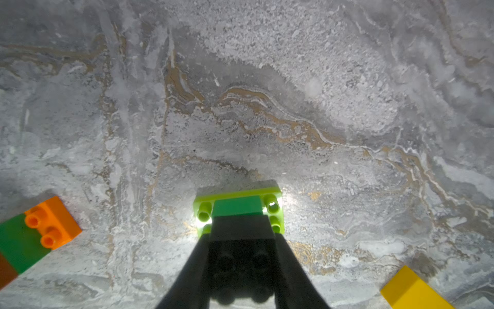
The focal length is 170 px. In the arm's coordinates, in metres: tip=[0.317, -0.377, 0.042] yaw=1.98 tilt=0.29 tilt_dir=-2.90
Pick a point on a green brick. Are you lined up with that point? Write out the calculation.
Green brick: at (236, 207)
Going straight down, the gripper lands at: (243, 243)
Offset right in the image ≈ -0.003 m
Offset up in the image ≈ 0.012 m
Image right, in the arm's axes = (cos(yaw), sin(yaw)) = (cos(1.98), sin(1.98)) = (-0.398, 0.917)
Image up, in the arm's axes = (-sin(yaw), cos(yaw)) = (-0.917, -0.398)
Move = offset right · image right + offset up · image up = -0.003 · (-0.398, 0.917) + 0.012 · (-0.917, -0.398) = (-0.010, -0.008) m
Goal = tip + move = (0.317, -0.377) + (-0.010, -0.008) = (0.307, -0.385) m
Length of the move = √((-0.010)² + (-0.008)²) = 0.013 m
Lined up (within 0.02 m)? 0.013 < 0.02, so yes
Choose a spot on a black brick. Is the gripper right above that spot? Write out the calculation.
Black brick: at (240, 256)
Going straight down, the gripper lands at: (243, 243)
Offset right in the image ≈ -0.002 m
Offset up in the image ≈ 0.005 m, ignoring height (the point only appears below the landing spot because of the viewpoint)
Image right, in the arm's axes = (cos(yaw), sin(yaw)) = (cos(1.98), sin(1.98)) = (-0.398, 0.917)
Image up, in the arm's axes = (-sin(yaw), cos(yaw)) = (-0.917, -0.398)
Move = offset right · image right + offset up · image up = -0.002 · (-0.398, 0.917) + 0.005 · (-0.917, -0.398) = (-0.004, -0.004) m
Goal = tip + move = (0.317, -0.377) + (-0.004, -0.004) = (0.313, -0.381) m
Length of the move = √((-0.004)² + (-0.004)²) = 0.006 m
Lined up (within 0.02 m)? 0.006 < 0.02, so yes
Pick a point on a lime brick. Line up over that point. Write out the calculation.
Lime brick: at (273, 206)
Going straight down, the gripper lands at: (243, 243)
Offset right in the image ≈ 0.022 m
Offset up in the image ≈ 0.008 m
Image right, in the arm's axes = (cos(yaw), sin(yaw)) = (cos(1.98), sin(1.98)) = (-0.398, 0.917)
Image up, in the arm's axes = (-sin(yaw), cos(yaw)) = (-0.917, -0.398)
Move = offset right · image right + offset up · image up = 0.022 · (-0.398, 0.917) + 0.008 · (-0.917, -0.398) = (-0.016, 0.017) m
Goal = tip + move = (0.317, -0.377) + (-0.016, 0.017) = (0.301, -0.360) m
Length of the move = √((-0.016)² + 0.017²) = 0.023 m
Already lined up (within 0.02 m)? 0.023 ≥ 0.02, so no
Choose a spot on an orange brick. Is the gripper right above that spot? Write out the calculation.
Orange brick: at (53, 222)
Going straight down, the gripper lands at: (243, 243)
Offset right in the image ≈ -0.127 m
Offset up in the image ≈ -0.001 m
Image right, in the arm's axes = (cos(yaw), sin(yaw)) = (cos(1.98), sin(1.98)) = (-0.398, 0.917)
Image up, in the arm's axes = (-sin(yaw), cos(yaw)) = (-0.917, -0.398)
Move = offset right · image right + offset up · image up = -0.127 · (-0.398, 0.917) + (-0.001) · (-0.917, -0.398) = (0.051, -0.116) m
Goal = tip + move = (0.317, -0.377) + (0.051, -0.116) = (0.368, -0.493) m
Length of the move = √(0.051² + (-0.116)²) = 0.127 m
Lined up (within 0.02 m)? 0.127 ≥ 0.02, so no
